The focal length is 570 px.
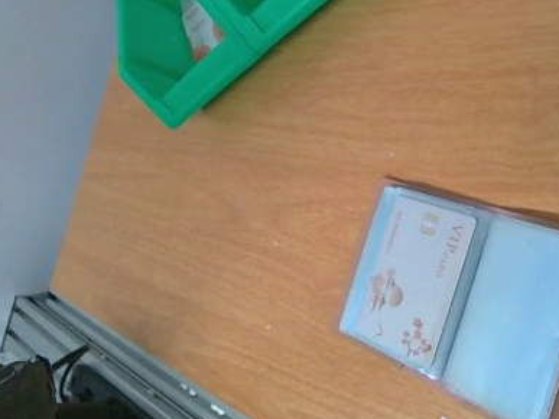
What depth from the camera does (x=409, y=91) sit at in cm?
36.4

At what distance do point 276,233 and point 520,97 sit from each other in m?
0.199

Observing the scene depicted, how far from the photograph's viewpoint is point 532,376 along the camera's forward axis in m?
0.259

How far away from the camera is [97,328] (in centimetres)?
59.8

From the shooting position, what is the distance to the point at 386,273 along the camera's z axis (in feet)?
1.096

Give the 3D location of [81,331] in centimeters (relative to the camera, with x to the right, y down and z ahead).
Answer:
(-21.0, 12.9, 61.9)

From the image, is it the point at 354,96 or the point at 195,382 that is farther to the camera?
the point at 195,382

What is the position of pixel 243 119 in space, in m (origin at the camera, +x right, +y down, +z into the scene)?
(-0.030, -0.077, 0.486)

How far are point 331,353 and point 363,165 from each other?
0.410 feet

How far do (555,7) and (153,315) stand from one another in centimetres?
40.4

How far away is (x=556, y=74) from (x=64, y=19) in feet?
2.039

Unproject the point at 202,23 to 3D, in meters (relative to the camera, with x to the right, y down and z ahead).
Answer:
(-0.074, -0.180, 0.550)

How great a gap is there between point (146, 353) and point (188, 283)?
8.1 centimetres

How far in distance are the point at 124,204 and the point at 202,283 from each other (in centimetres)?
17.2

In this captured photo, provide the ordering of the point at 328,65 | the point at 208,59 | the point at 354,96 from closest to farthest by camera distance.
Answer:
the point at 354,96
the point at 328,65
the point at 208,59

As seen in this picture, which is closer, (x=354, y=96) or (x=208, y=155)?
(x=354, y=96)

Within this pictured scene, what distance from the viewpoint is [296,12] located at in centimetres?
41.1

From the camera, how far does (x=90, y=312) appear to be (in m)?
0.612

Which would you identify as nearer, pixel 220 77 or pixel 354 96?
pixel 354 96

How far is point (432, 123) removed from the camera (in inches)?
13.61

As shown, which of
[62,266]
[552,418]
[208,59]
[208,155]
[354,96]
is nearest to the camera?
[552,418]

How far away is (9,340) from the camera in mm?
743

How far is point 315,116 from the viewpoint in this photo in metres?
0.423
